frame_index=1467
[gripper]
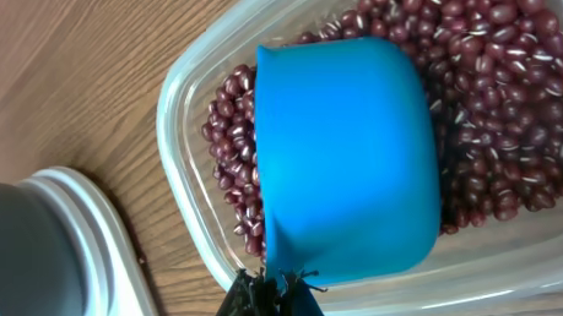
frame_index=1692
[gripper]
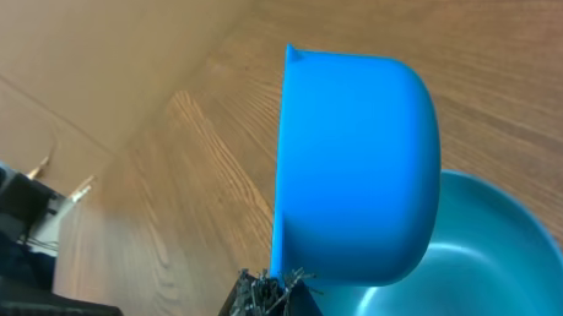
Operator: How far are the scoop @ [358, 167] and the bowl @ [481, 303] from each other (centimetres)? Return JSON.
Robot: {"result_cm": 18.9}
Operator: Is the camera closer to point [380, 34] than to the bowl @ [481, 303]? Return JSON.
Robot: {"result": false}
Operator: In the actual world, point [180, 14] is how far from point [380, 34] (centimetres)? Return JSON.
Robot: {"result_cm": 46.6}
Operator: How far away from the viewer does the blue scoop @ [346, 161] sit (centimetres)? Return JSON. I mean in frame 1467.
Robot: {"result_cm": 10.9}
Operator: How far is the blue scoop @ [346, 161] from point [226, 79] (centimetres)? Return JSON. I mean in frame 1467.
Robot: {"result_cm": 7.4}
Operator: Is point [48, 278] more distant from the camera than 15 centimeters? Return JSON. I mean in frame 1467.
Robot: {"result": true}
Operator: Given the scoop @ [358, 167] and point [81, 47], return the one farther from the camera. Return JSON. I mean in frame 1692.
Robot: {"result": "point [81, 47]"}
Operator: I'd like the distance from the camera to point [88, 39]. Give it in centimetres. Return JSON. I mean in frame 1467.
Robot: {"result_cm": 29.9}
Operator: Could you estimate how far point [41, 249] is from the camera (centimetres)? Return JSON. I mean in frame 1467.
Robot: {"result_cm": 26.5}
